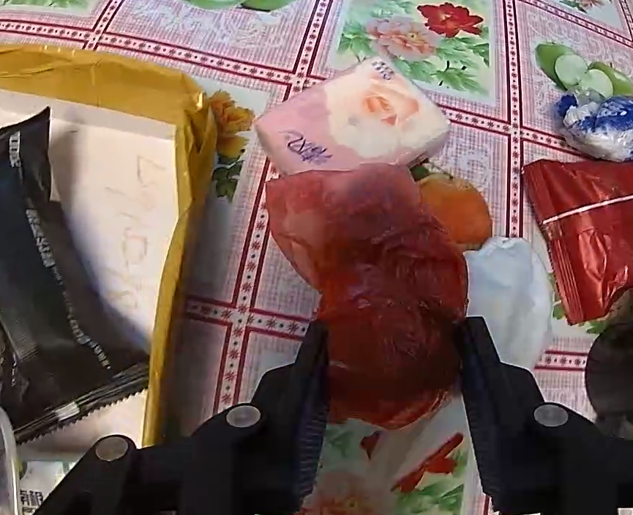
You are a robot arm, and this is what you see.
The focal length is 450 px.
what depth is the point at <284, 50> at
(Unit: cm) -> 22.8
is the point at <563, 189> more distant from the lens than the point at <166, 80> -> Yep.
Is the point at <245, 479> further back in the scene than the point at <139, 373>? -> Nope.
How far would I have to move to get from the point at <238, 138> to the point at <245, 479> in a straight line (cm)? -> 17.3
